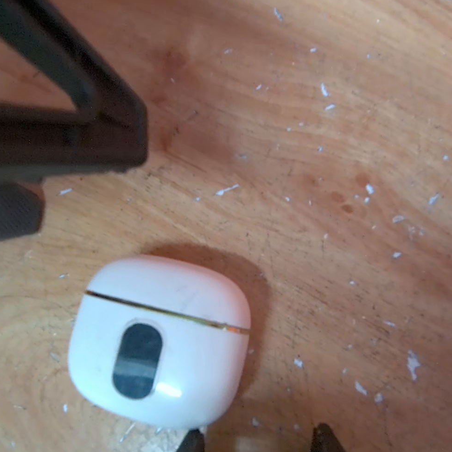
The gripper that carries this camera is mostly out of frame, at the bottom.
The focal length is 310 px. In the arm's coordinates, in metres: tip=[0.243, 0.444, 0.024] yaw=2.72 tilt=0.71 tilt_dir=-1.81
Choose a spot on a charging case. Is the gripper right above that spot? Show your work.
Charging case: pixel (159, 340)
Spot straight below the gripper: (259, 435)
Offset right in the image ≈ -0.026 m
Offset up in the image ≈ 0.028 m
Image right, in the arm's axes = (cos(yaw), sin(yaw)) = (cos(2.72), sin(2.72)) = (-0.912, 0.409)
Image up, in the arm's axes = (-sin(yaw), cos(yaw)) = (-0.409, -0.912)
Move = offset right * image right + offset up * image up = -0.026 * (-0.912, 0.409) + 0.028 * (-0.409, -0.912) = (0.012, -0.036) m
Target = tip + move = (0.243, 0.444) + (0.012, -0.036) = (0.255, 0.408) m
Length of the move = sqrt(0.012^2 + (-0.036)^2) = 0.038 m
Lined up (within 0.02 m)? 0.038 >= 0.02, so no
